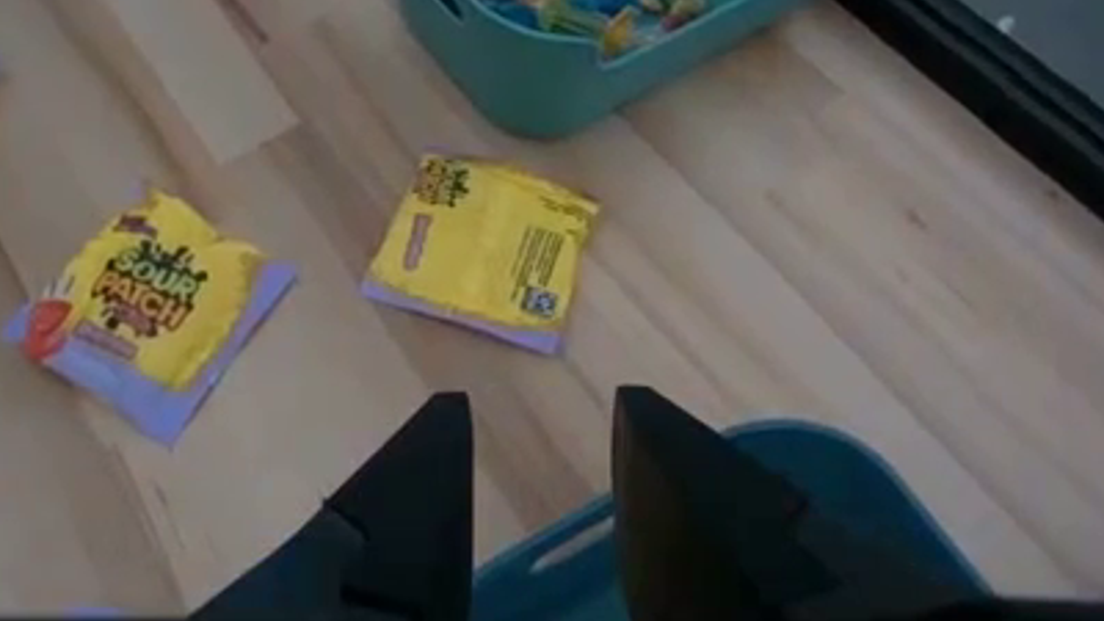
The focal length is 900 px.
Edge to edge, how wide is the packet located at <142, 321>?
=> Around 7.3 centimetres.
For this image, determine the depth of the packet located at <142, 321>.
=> Around 33.7 centimetres.
